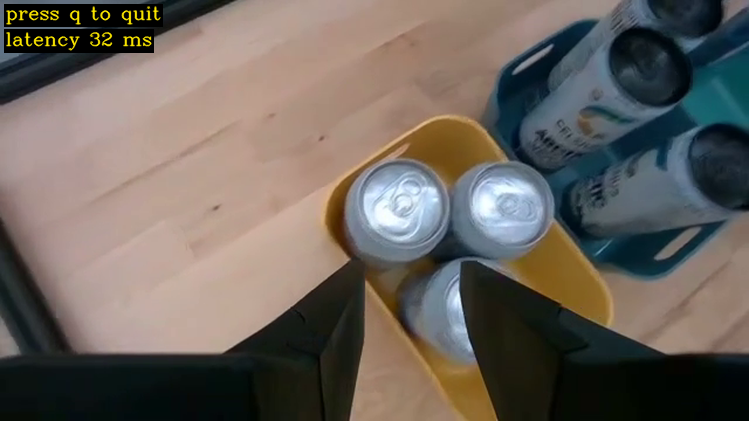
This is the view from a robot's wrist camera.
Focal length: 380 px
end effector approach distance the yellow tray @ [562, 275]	17 cm
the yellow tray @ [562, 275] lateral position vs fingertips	right by 14 cm
